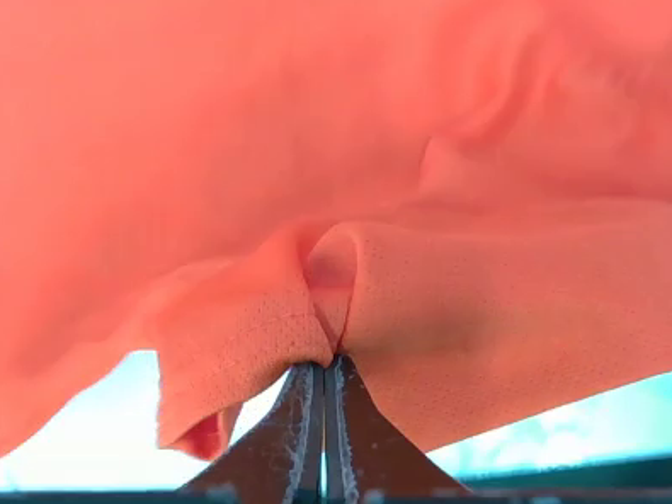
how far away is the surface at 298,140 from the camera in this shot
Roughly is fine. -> 0.29 metres
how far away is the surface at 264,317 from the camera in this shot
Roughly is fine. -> 0.15 metres
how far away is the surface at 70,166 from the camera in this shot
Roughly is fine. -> 0.31 metres
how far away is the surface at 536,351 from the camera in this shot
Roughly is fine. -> 0.18 metres
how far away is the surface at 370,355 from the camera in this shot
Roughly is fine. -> 0.15 metres
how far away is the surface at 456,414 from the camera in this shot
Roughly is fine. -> 0.17 metres
